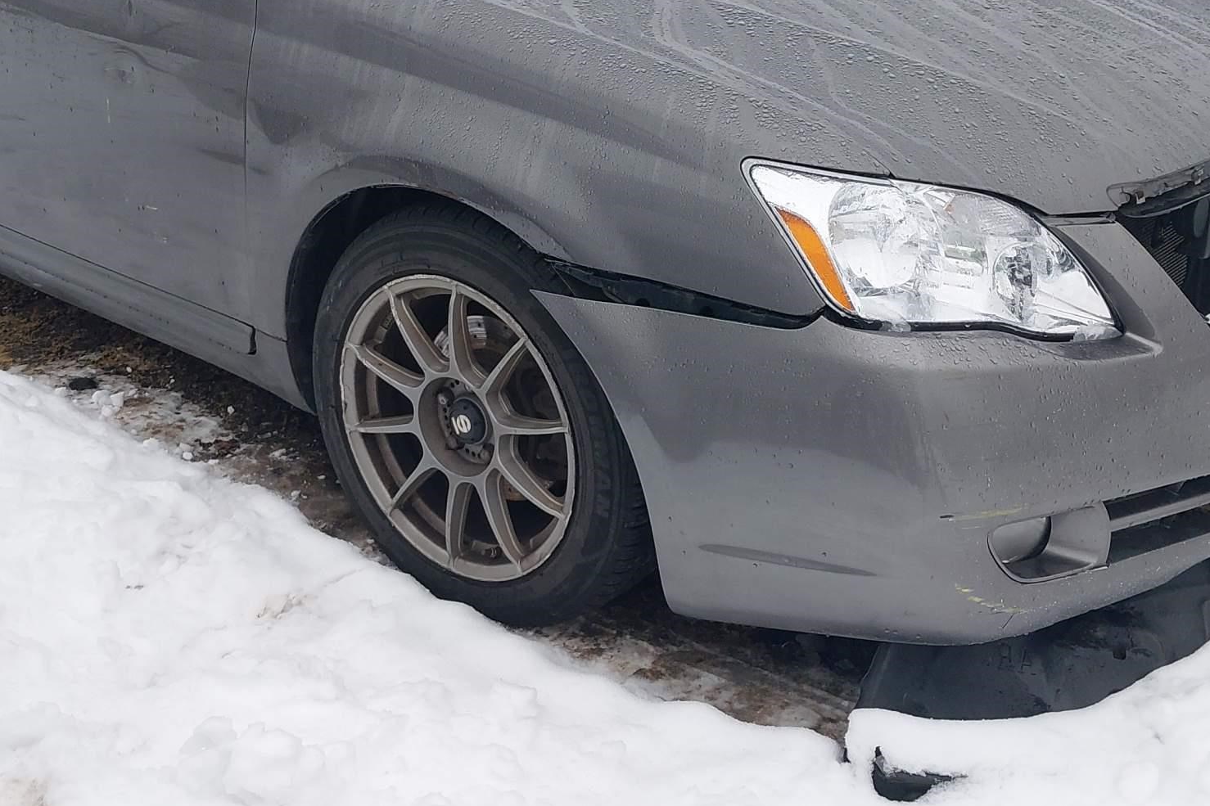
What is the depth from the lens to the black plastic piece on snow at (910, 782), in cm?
233.6
